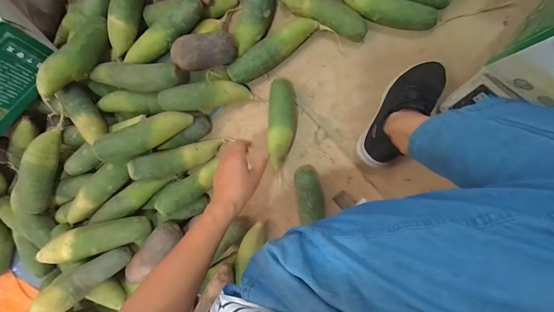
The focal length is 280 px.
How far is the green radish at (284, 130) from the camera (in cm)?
61.0
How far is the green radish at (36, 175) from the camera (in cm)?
59.8
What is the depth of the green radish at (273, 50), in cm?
60.2
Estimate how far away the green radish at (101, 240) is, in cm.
55.0
